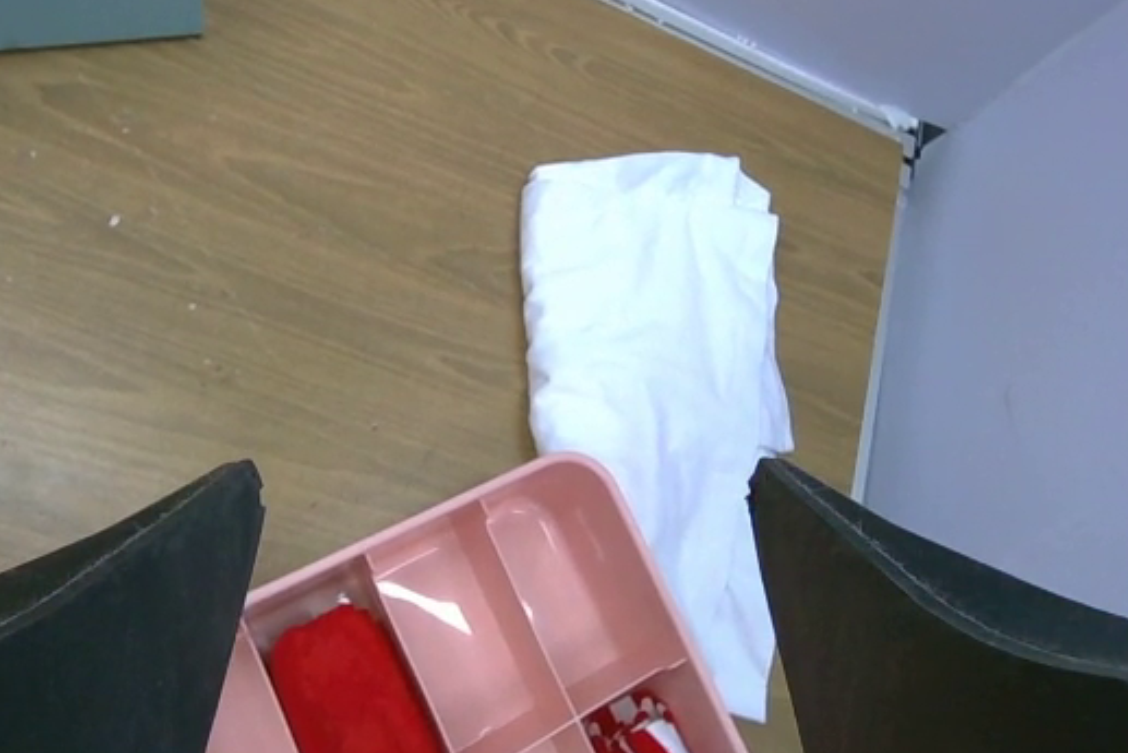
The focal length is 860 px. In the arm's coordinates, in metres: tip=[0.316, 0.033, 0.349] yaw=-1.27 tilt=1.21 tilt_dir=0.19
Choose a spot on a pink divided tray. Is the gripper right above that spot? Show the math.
Pink divided tray: pixel (496, 623)
Spot straight below the gripper: (353, 595)
Gap right in the picture: about 0.079 m
Gap up in the picture: about -0.011 m
Picture right, in the arm's axes = (cos(yaw), sin(yaw)) = (cos(-1.27), sin(-1.27)) = (0.296, -0.955)
Picture up, in the arm's axes = (-sin(yaw), cos(yaw)) = (0.955, 0.296)
Move = gap right * picture right + gap up * picture up = 0.079 * (0.296, -0.955) + (-0.011) * (0.955, 0.296) = (0.013, -0.079) m
Target = tip + move = (0.316, 0.033) + (0.013, -0.079) = (0.329, -0.046) m
Length of the move = sqrt(0.013^2 + (-0.079)^2) = 0.080 m
Lined up (within 0.02 m)? 0.080 >= 0.02, so no
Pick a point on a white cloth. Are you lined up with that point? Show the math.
White cloth: pixel (651, 291)
Spot straight below the gripper: (353, 595)
Gap right in the picture: about 0.169 m
Gap up in the picture: about 0.182 m
Picture right, in the arm's axes = (cos(yaw), sin(yaw)) = (cos(-1.27), sin(-1.27)) = (0.296, -0.955)
Picture up, in the arm's axes = (-sin(yaw), cos(yaw)) = (0.955, 0.296)
Move = gap right * picture right + gap up * picture up = 0.169 * (0.296, -0.955) + 0.182 * (0.955, 0.296) = (0.224, -0.108) m
Target = tip + move = (0.316, 0.033) + (0.224, -0.108) = (0.540, -0.075) m
Length of the move = sqrt(0.224^2 + (-0.108)^2) = 0.249 m
Lined up (within 0.02 m)? 0.249 >= 0.02, so no
